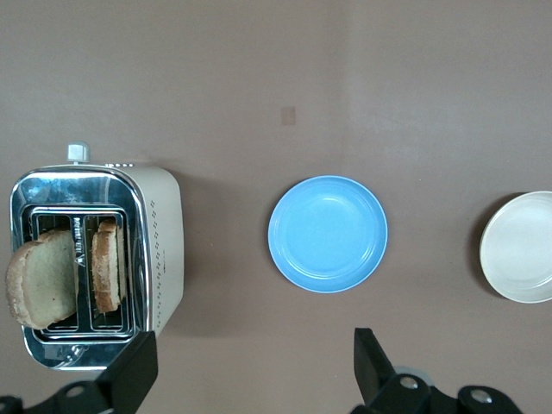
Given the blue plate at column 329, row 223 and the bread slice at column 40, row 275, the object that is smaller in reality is the bread slice.
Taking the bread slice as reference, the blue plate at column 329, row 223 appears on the right side in the photo.
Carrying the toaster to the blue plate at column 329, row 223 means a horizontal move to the right in the frame.
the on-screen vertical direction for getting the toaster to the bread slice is down
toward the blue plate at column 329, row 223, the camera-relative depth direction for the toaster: farther
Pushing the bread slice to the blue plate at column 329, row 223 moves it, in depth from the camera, farther
